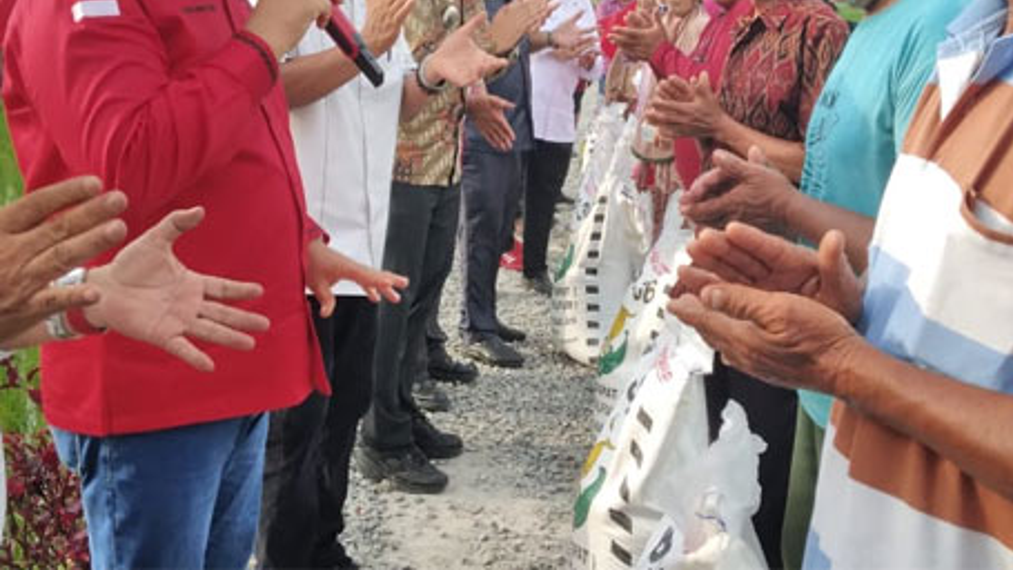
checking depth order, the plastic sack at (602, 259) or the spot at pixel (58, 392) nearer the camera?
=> Closer: the spot at pixel (58, 392)
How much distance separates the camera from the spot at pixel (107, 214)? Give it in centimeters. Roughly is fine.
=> 138 cm, roughly.
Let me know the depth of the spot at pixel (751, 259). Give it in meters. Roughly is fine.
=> It's 1.67 m away.
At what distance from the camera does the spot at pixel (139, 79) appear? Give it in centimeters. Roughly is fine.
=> Roughly 172 cm from the viewpoint.
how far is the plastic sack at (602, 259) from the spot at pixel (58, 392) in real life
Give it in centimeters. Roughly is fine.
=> ~213 cm
